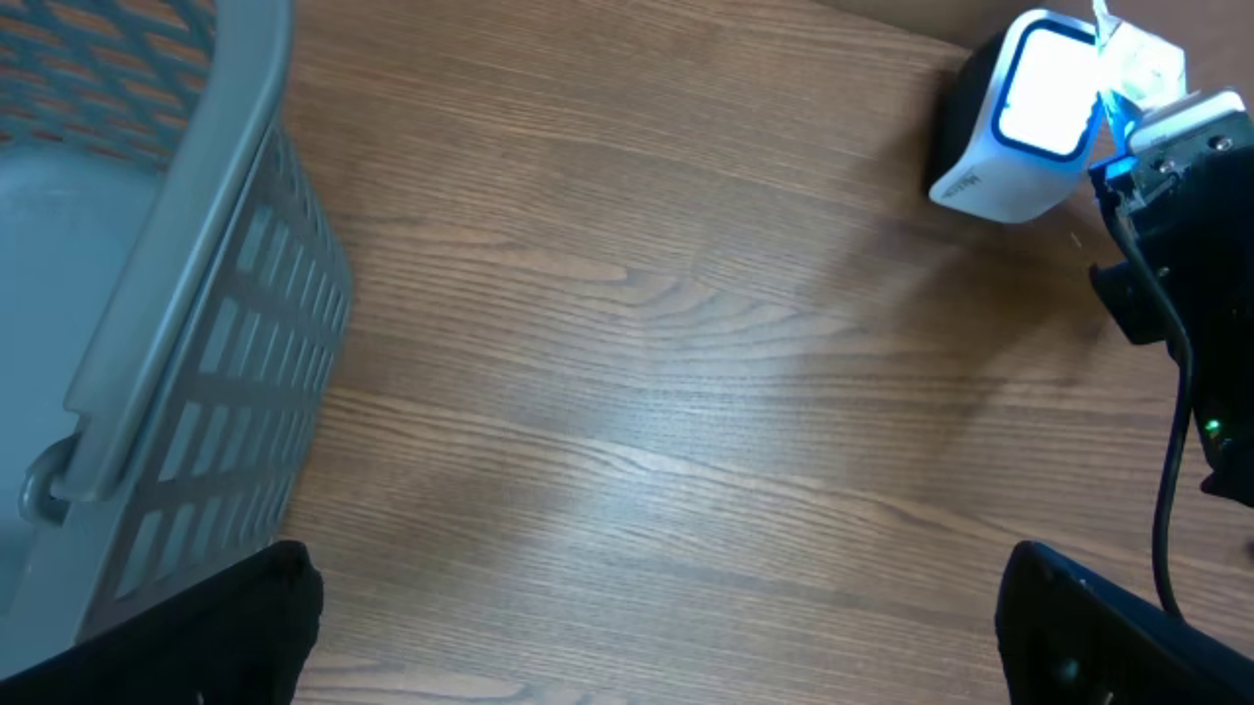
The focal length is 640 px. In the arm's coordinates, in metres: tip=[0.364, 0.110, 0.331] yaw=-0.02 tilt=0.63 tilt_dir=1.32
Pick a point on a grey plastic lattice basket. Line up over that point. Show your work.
Grey plastic lattice basket: at (177, 284)
Going straight down, the gripper lands at: (544, 482)
Error right in the picture ≈ -0.103 m
Error up in the picture ≈ 0.060 m
Picture right, in the arm's axes = (cos(yaw), sin(yaw)) = (cos(-0.02), sin(-0.02)) = (1.000, -0.020)
Picture up, in the arm's axes = (-sin(yaw), cos(yaw)) = (0.020, 1.000)
Move = error right × picture right + error up × picture up = -0.103 × (1.000, -0.020) + 0.060 × (0.020, 1.000) = (-0.102, 0.062) m
Target = tip + move = (0.364, 0.110) + (-0.102, 0.062) = (0.262, 0.172) m
Distance to move = √((-0.102)² + 0.062²) = 0.119 m
Lined up before the move (within 0.02 m)? 0.119 ≥ 0.02, so no
